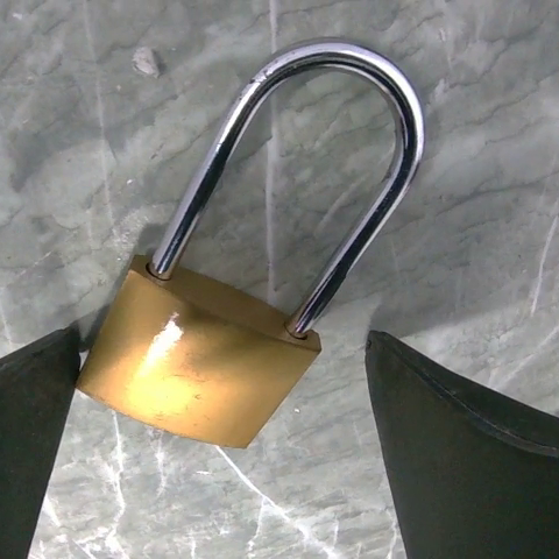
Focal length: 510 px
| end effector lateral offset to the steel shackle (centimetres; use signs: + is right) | 2.4 |
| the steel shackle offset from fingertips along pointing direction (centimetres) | 2.6 |
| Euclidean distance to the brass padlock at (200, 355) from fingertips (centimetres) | 1.4 |
